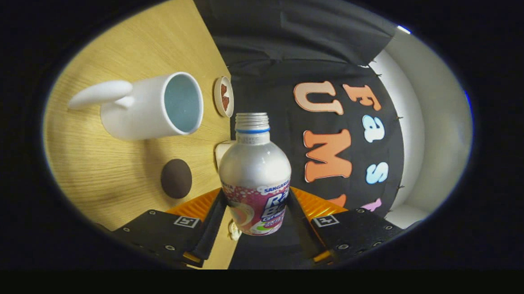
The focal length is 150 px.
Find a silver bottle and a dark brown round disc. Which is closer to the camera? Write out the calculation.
Silver bottle: pixel (255, 174), depth ≈ 10.4 cm
Dark brown round disc: pixel (176, 178), depth ≈ 28.6 cm
Compare the depths: 10.4 < 28.6
Closer: silver bottle
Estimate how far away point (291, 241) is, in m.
0.71
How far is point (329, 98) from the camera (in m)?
0.79
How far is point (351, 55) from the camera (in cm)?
67.6
